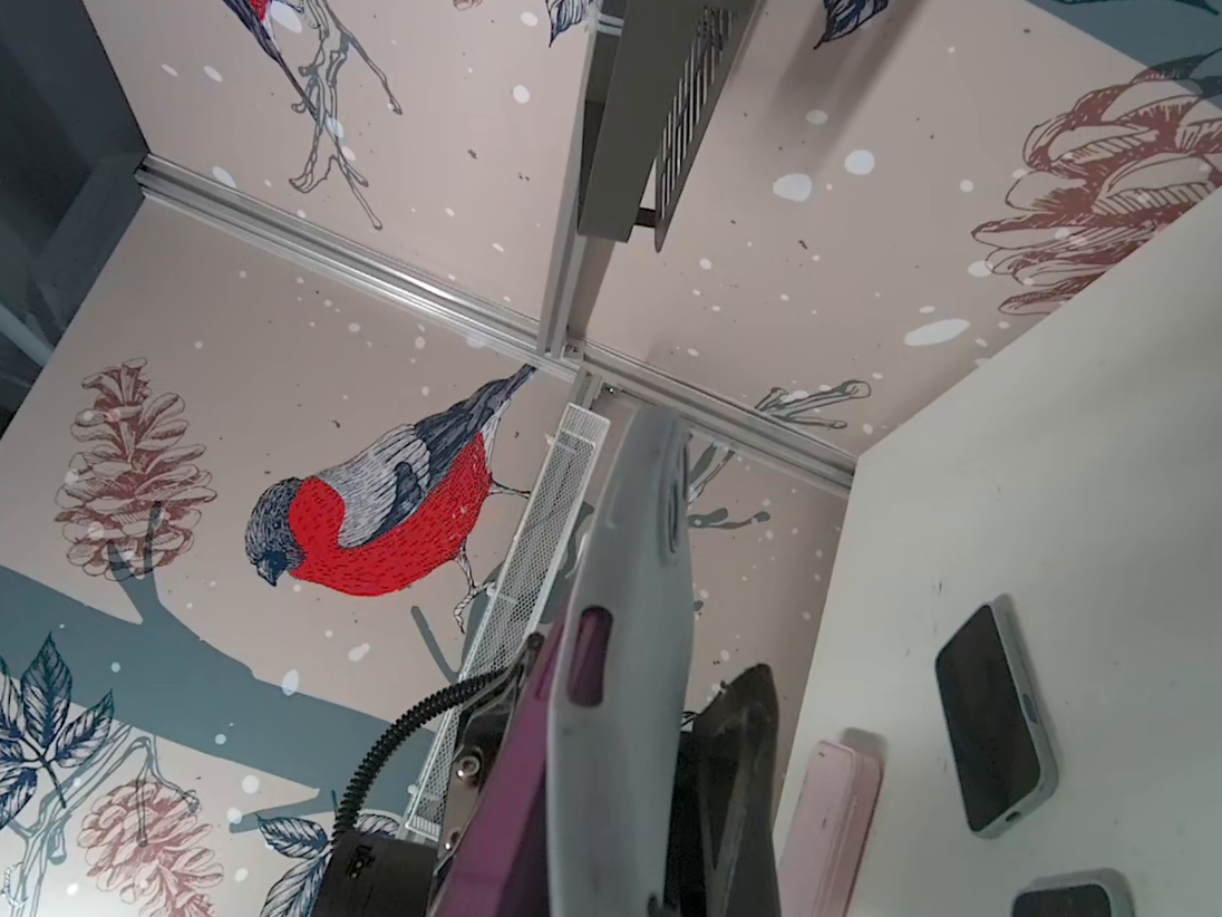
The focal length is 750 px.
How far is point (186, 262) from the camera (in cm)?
91.7
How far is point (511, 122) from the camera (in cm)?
69.0
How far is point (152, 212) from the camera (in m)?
0.923
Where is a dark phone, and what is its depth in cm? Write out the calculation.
Pixel: (981, 692)
Endpoints: (966, 622), (1011, 820)
Size in the image = √((1011 − 966)² + (820 − 622)²) = 203 px
Actual size ≈ 14.3 cm
Distance = focal length × actual size ÷ size in the image = 750 × 14.3 ÷ 203 = 52.8 cm
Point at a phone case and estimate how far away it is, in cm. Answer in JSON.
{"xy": [840, 790], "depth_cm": 64.4}
